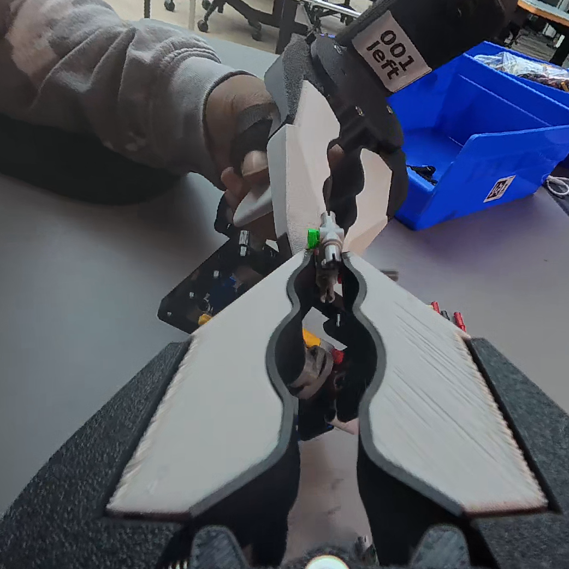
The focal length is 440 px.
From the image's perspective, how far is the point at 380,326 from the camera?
9.8 cm

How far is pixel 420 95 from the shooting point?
582 mm

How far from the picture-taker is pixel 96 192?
1.088 ft

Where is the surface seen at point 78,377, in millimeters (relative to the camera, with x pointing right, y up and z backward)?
(-99, -46, -228)

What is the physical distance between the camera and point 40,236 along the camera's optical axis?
11.74 inches

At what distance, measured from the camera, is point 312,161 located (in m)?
0.181

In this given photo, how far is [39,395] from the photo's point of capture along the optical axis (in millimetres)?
217

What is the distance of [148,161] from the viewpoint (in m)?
0.347

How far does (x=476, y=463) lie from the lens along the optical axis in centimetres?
6.6

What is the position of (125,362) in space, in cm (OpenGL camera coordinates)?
(-8.1, -4.1, -24.0)

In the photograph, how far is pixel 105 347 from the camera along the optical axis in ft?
0.803

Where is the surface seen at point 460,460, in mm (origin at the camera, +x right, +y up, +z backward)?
(29, -28, -67)
